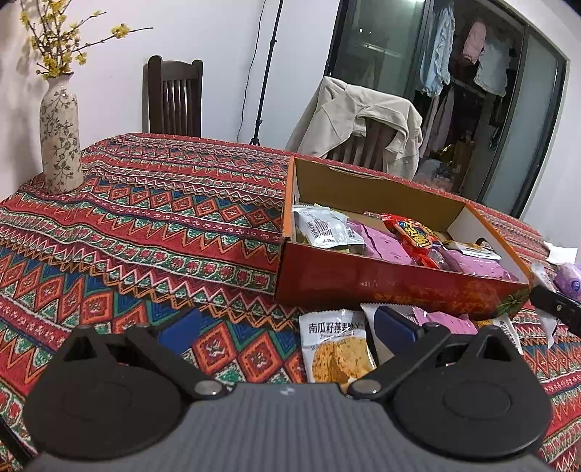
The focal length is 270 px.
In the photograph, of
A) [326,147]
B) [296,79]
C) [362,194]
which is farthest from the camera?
[296,79]

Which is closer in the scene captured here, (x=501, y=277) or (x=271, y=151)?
(x=501, y=277)

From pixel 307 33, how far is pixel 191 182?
163.4 centimetres

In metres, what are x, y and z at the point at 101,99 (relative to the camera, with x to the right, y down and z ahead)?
(-0.454, -0.347, 0.479)

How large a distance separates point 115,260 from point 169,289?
0.242 ft

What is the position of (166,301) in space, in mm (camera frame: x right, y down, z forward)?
(-106, 52, 217)

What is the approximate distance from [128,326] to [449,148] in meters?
4.231

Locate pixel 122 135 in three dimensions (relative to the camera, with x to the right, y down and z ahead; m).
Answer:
(-0.453, -0.291, 0.603)

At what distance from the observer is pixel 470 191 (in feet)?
9.867

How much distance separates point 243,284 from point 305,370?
0.338 feet

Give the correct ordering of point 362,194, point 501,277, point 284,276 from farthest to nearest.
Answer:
point 362,194 > point 501,277 > point 284,276

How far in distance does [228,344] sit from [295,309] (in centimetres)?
7.1

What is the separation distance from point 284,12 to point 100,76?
4.691ft

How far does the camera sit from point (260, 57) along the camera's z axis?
1422 mm

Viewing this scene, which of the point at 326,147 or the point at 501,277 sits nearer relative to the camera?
the point at 501,277

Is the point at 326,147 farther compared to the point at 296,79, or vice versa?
the point at 296,79

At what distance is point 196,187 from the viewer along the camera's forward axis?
407 millimetres

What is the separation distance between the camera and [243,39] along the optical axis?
1236mm

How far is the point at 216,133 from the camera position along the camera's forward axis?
4.554 feet

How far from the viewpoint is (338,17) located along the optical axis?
1393 millimetres

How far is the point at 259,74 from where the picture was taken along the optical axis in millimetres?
1495

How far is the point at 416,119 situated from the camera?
1037mm

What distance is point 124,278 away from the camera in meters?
0.227
